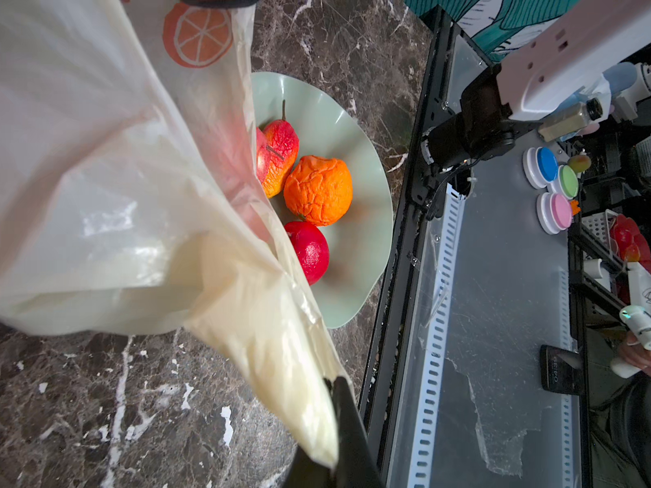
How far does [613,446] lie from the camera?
615 millimetres

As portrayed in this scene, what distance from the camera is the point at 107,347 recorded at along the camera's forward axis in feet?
0.72

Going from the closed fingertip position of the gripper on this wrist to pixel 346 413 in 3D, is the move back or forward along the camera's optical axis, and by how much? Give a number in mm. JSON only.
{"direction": "back", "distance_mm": 22}

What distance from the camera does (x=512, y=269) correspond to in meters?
0.50

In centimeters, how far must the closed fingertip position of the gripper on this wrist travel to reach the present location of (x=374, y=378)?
26.3

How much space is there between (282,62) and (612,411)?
3.217ft

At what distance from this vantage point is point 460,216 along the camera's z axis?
450 mm

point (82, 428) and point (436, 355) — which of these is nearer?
point (82, 428)

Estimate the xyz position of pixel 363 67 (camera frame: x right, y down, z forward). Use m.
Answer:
(0.057, -0.244, 0.396)

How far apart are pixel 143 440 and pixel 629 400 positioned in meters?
0.96

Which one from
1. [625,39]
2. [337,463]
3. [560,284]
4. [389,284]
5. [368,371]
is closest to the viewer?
[337,463]

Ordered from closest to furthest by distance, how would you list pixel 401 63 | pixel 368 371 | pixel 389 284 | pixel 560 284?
pixel 368 371
pixel 389 284
pixel 401 63
pixel 560 284

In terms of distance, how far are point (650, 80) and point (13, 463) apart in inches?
61.97

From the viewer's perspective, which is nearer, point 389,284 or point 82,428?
point 82,428

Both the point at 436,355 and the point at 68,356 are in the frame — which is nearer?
the point at 68,356

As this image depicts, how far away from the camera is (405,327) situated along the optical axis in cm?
36.1

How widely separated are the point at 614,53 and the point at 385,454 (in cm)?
42.1

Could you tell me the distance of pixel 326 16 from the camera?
37.6 cm

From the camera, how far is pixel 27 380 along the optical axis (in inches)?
7.74

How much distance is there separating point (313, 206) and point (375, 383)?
215mm

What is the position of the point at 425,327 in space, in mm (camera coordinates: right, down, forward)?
(138, 107, 375)

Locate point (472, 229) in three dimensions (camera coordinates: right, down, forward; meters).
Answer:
(0.252, -0.024, 0.461)

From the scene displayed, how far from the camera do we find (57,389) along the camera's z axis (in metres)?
0.20

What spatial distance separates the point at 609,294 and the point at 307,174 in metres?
0.81

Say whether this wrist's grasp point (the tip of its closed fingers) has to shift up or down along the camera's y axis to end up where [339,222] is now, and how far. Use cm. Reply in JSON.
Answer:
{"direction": "up", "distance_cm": 7.1}

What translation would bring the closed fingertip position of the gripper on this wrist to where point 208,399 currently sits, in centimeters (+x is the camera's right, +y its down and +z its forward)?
(-10.4, 7.9, 14.9)

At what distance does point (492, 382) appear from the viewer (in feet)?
1.39
